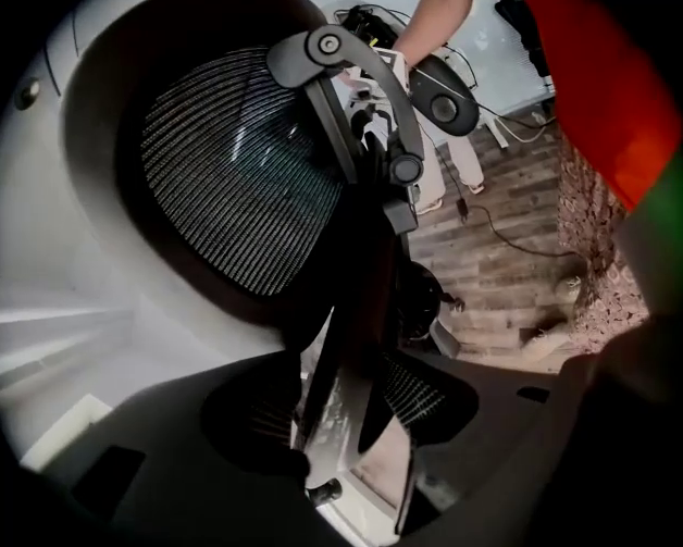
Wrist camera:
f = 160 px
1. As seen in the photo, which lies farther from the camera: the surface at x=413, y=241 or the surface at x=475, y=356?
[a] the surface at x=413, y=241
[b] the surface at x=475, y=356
a
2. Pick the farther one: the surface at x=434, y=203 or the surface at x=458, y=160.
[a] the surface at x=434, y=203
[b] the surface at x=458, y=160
a
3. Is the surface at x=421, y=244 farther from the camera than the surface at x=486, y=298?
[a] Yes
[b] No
a
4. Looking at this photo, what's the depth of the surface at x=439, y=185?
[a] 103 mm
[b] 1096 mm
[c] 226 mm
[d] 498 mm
b
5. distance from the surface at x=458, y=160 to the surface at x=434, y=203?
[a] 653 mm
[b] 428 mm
b
